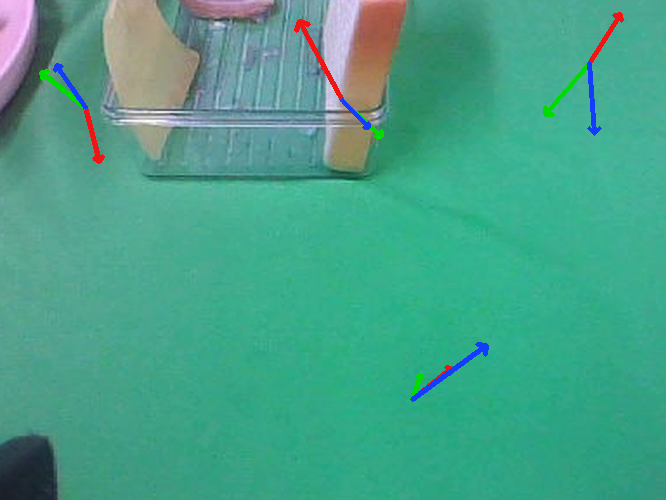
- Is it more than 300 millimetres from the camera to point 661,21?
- yes
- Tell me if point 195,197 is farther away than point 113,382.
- yes
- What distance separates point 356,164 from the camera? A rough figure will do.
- ~424 millimetres
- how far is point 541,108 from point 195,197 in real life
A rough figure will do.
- ~187 millimetres
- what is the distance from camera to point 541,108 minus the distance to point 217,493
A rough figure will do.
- ~117 millimetres
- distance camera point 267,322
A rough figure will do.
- ~386 millimetres
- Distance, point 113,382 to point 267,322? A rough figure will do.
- ~70 millimetres
